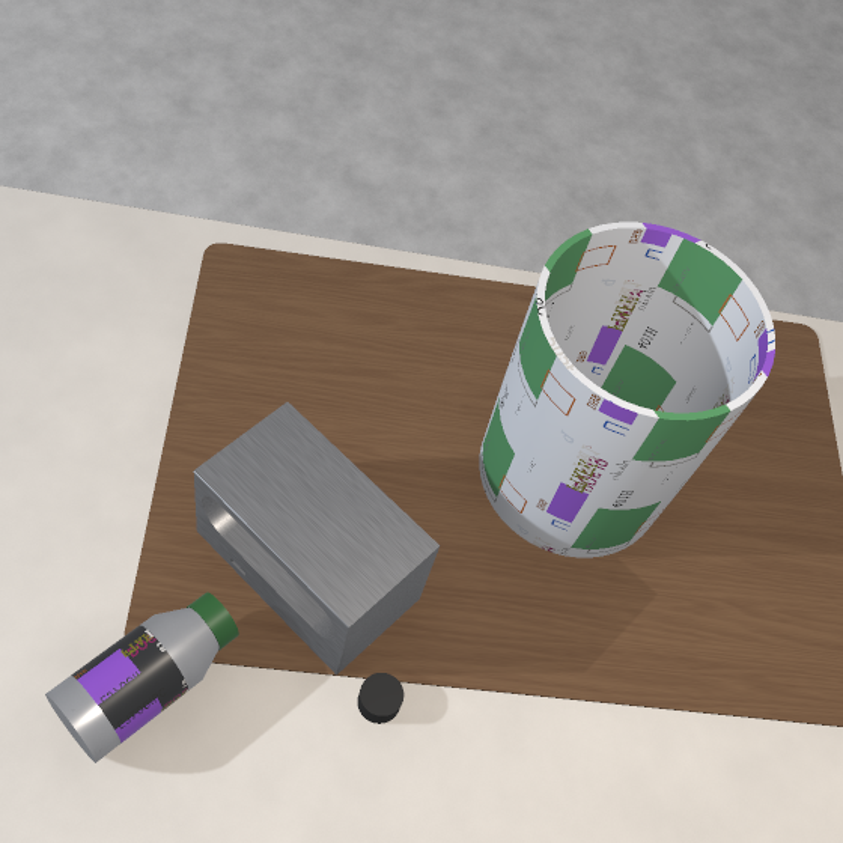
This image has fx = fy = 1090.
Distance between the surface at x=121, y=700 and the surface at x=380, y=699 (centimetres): 13.9 centimeters
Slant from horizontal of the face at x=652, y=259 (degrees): 89 degrees
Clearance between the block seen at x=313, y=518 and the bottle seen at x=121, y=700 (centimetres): 2.8 centimeters
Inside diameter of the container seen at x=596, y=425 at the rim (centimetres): 12.1 centimeters
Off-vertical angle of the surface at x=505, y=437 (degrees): 1 degree
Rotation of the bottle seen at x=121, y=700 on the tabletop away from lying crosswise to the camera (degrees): 43 degrees
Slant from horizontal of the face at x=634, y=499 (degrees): 89 degrees
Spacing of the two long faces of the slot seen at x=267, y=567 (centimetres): 3.7 centimeters
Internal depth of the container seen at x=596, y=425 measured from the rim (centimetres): 16.8 centimeters
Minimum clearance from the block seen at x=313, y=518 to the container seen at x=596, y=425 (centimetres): 7.5 centimeters
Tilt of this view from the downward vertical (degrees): 33 degrees
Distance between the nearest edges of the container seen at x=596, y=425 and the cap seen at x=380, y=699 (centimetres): 12.7 centimeters
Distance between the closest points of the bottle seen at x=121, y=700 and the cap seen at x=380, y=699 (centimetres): 7.3 centimeters
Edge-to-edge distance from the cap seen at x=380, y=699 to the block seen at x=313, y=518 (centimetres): 1.5 centimeters
